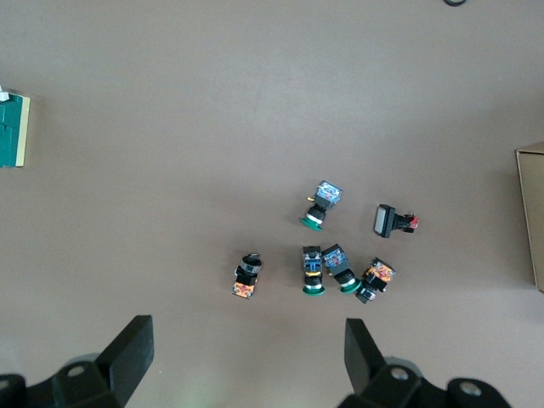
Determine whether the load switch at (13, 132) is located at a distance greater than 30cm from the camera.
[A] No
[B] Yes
B
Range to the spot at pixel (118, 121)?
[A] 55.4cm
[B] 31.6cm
A
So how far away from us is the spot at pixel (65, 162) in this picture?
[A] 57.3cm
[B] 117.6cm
A
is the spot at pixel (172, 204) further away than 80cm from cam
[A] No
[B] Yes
A
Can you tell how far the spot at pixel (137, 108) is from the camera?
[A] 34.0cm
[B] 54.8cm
B
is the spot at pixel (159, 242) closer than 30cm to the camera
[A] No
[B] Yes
A
